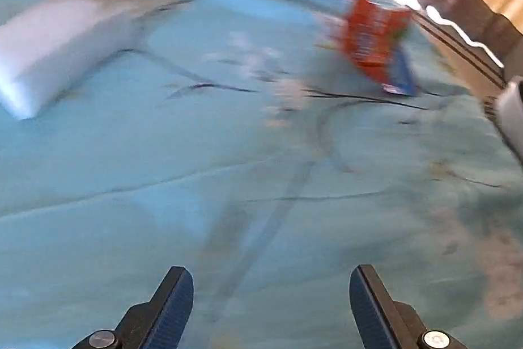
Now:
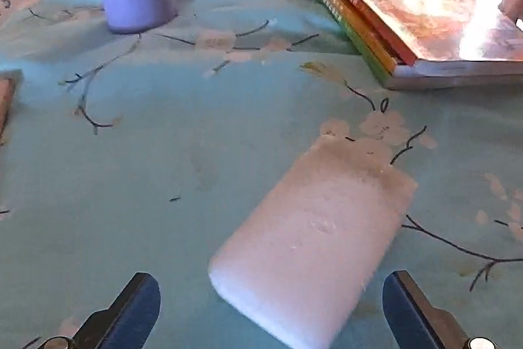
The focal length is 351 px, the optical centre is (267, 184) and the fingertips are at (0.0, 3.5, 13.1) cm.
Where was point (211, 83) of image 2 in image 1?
out of view
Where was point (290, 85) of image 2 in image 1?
out of view
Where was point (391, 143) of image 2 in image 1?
[152, 5]
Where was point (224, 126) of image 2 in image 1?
out of view
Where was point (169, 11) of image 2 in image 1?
out of view
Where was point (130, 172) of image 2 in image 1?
out of view
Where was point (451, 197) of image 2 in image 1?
[188, 40]
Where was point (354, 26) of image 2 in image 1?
out of view
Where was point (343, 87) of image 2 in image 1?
out of view
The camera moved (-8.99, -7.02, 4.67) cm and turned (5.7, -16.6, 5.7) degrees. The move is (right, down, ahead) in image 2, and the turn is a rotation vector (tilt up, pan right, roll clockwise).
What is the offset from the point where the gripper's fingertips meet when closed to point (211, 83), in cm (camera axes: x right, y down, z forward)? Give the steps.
Match in image 1: out of view, so can't triangulate
Estimated depth ≈ 20.1 cm
Right of the camera ≈ -3.4 cm
Down from the camera ≈ -6.0 cm
Offset = (right, down, depth) − fingertips = (-3.4, -6.0, 20.1) − (0.0, 3.5, 13.1) = (-3.4, -9.5, 7.0) cm
Between the fingers? no
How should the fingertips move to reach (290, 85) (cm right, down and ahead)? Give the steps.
Match in image 1: out of view, so can't triangulate
Estimated depth ≈ 19.9 cm
Right of the camera ≈ 1.3 cm
Down from the camera ≈ -5.8 cm
Offset = (right, down, depth) − fingertips = (1.3, -5.8, 19.9) − (0.0, 3.5, 13.1) = (1.3, -9.3, 6.8) cm
Between the fingers? no
